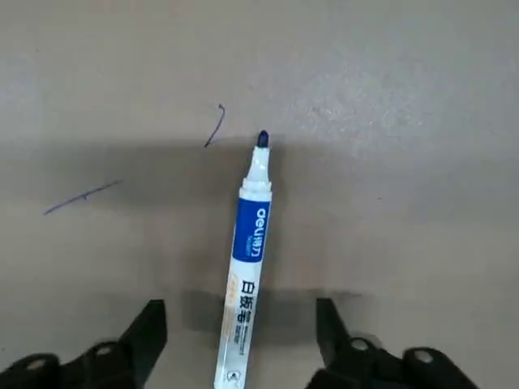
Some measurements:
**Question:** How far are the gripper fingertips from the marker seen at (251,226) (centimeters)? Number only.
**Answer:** 4.5

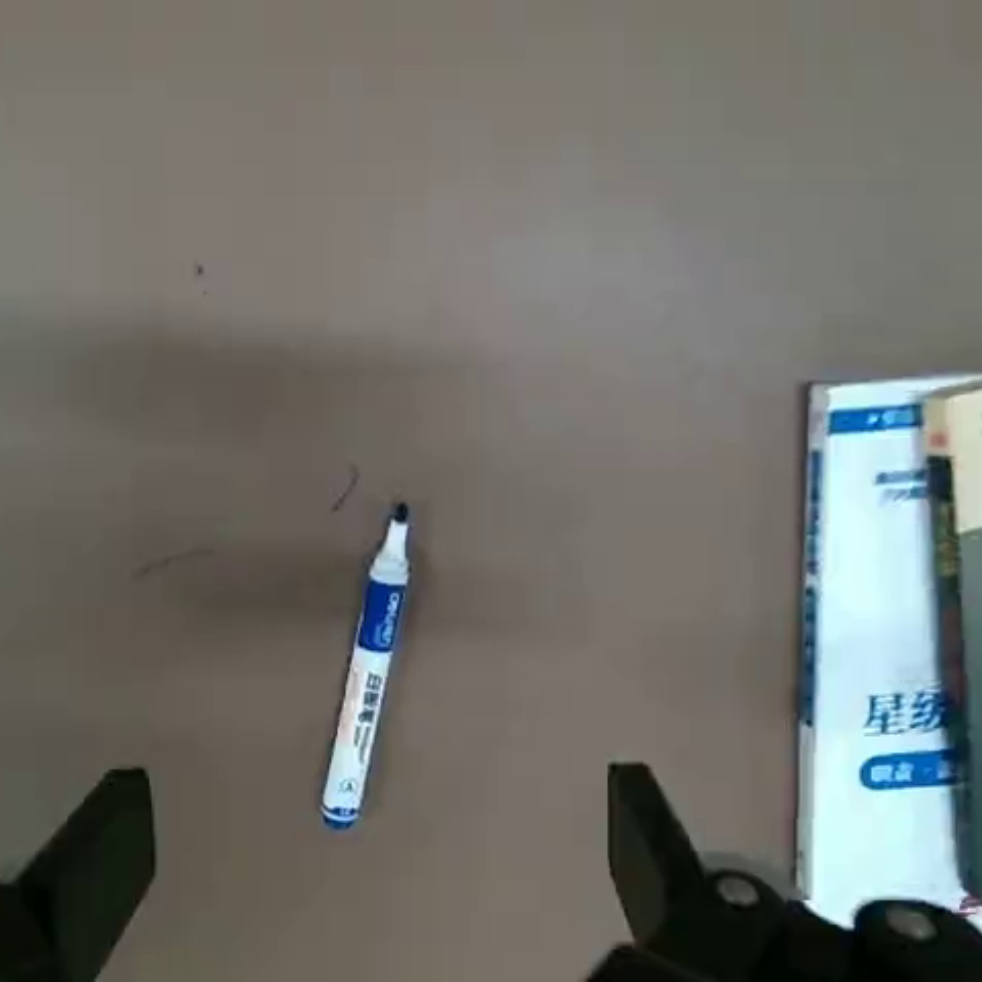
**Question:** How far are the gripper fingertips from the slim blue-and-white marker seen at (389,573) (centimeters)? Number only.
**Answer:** 14.8

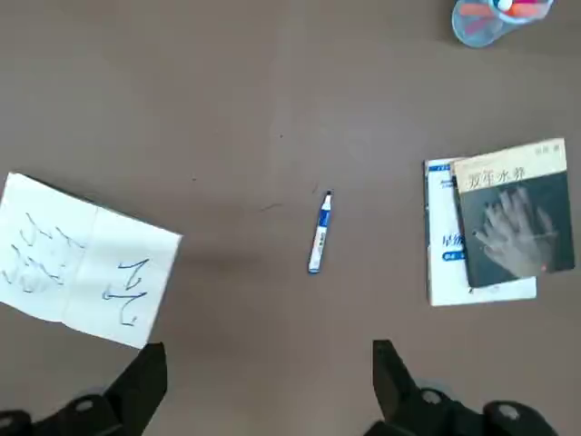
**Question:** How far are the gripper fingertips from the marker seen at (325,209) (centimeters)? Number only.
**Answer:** 41.5

